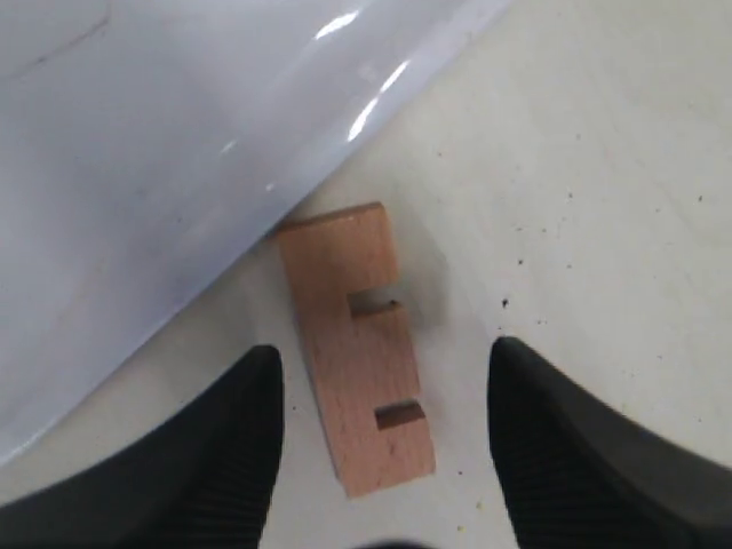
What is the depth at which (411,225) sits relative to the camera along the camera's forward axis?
13.3 centimetres

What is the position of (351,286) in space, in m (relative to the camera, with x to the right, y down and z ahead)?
(-0.003, 0.008, 0.131)

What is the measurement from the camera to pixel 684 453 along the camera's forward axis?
73 mm

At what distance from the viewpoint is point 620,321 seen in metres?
0.156

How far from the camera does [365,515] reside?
15.7 centimetres

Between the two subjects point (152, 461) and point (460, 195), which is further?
point (460, 195)

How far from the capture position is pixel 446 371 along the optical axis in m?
0.148

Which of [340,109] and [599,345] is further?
[599,345]

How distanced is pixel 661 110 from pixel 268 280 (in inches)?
4.07

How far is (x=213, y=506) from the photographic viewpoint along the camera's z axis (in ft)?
0.241

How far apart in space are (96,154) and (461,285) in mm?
87

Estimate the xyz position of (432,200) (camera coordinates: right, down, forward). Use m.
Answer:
(0.016, -0.012, 0.133)

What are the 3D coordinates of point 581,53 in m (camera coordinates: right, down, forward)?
(0.049, -0.045, 0.130)

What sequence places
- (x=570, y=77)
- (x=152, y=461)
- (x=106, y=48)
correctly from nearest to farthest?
(x=152, y=461) < (x=106, y=48) < (x=570, y=77)

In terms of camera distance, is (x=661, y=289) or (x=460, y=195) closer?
(x=460, y=195)

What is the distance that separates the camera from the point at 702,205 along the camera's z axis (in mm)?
150

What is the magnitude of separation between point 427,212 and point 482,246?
0.017 metres

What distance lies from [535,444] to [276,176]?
7.2cm

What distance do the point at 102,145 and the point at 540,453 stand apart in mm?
99

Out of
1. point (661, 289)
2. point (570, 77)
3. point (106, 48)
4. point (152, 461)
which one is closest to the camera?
point (152, 461)

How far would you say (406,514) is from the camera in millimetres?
160

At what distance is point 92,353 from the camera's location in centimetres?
12.2
